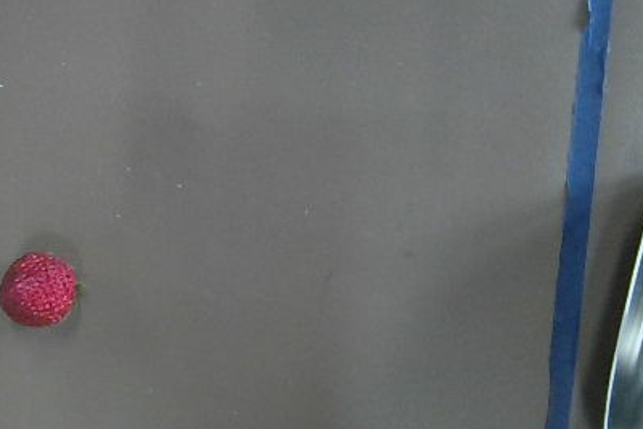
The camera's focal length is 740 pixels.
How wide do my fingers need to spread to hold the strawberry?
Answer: 30 millimetres
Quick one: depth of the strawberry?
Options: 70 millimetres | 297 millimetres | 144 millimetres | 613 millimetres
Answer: 297 millimetres
